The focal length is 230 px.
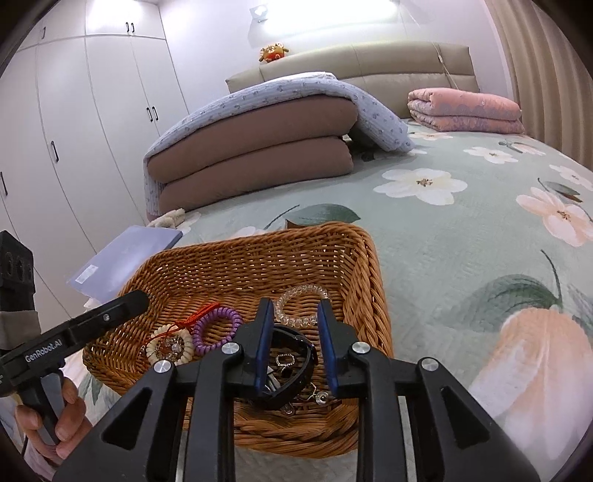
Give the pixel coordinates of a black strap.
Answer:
(292, 370)

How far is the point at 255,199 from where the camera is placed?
0.546 m

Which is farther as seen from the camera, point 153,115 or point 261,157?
point 153,115

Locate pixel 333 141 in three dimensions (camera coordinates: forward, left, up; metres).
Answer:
(0.525, -0.096, 0.267)

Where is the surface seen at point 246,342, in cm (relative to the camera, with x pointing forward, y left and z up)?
(8.4, 2.0, -3.8)

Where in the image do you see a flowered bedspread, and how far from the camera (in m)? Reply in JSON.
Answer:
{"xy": [463, 230], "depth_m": 0.245}

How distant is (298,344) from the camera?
0.147 m

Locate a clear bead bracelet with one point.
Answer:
(300,303)

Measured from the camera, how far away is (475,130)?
73.5 centimetres

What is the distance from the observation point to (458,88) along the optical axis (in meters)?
0.997

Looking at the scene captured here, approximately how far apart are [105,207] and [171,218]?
871mm

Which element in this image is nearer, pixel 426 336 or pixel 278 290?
pixel 426 336

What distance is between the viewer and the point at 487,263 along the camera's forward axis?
189 mm

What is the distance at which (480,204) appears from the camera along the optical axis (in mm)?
279

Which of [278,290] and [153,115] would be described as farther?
[153,115]

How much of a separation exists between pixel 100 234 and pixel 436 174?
145.6cm

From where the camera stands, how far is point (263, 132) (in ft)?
1.687

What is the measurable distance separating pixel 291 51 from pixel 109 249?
1.746m

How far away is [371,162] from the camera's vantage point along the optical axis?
1.886ft

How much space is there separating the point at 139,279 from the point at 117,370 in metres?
0.125
